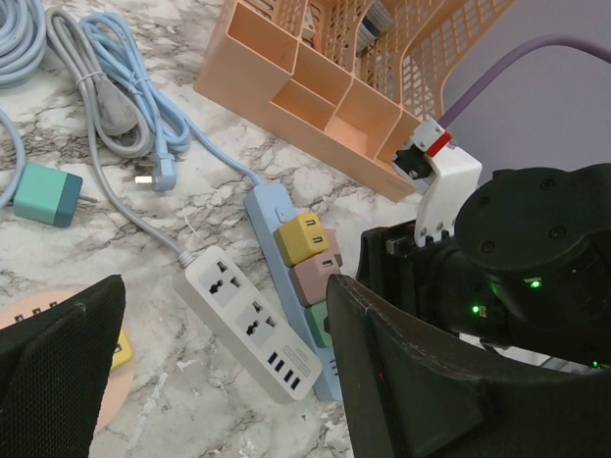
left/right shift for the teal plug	151mm to the left
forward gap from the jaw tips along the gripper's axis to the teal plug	158mm
